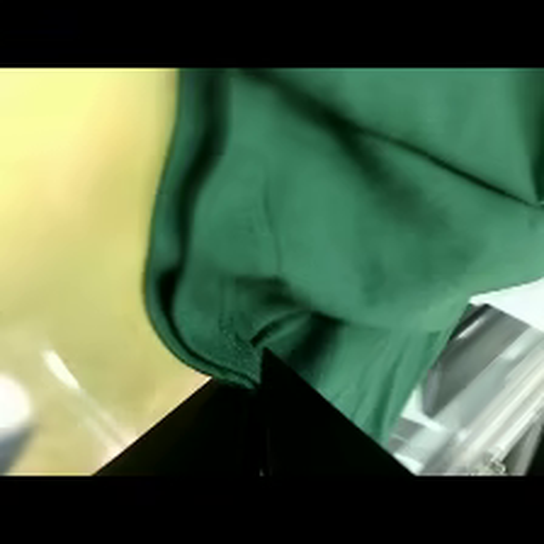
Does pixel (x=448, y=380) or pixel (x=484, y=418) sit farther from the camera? pixel (x=484, y=418)
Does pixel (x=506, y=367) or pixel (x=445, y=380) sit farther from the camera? pixel (x=506, y=367)
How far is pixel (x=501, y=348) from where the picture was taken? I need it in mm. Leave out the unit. 384
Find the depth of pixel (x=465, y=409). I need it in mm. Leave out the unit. 388
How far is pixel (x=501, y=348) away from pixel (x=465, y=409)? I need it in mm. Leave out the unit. 47
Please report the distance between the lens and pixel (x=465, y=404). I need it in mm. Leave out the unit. 384
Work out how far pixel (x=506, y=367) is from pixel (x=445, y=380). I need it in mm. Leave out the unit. 94
